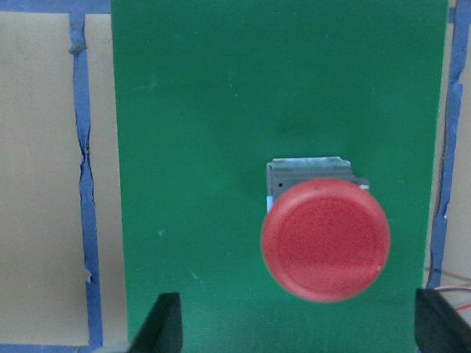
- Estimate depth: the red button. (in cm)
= 13.7
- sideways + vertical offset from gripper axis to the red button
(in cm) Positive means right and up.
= [1.0, 3.1]
